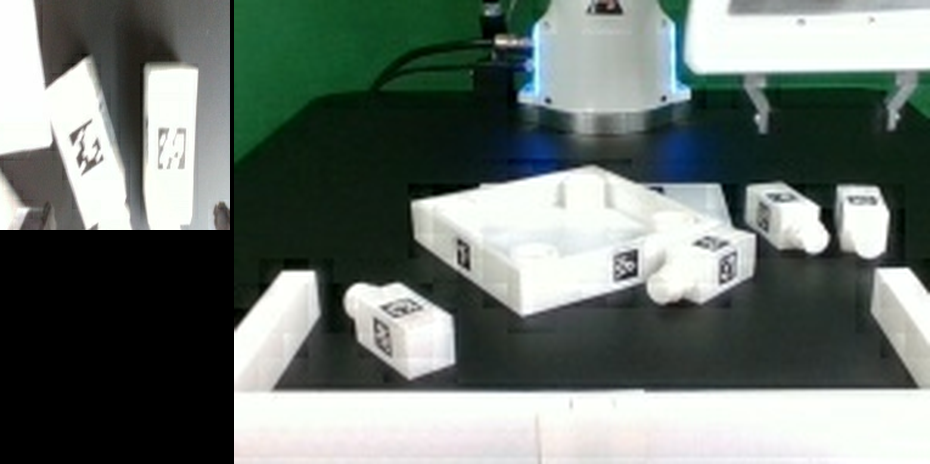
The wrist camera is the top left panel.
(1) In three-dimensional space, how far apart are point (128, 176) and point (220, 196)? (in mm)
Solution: 87 mm.
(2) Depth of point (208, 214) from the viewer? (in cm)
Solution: 17.7 cm.
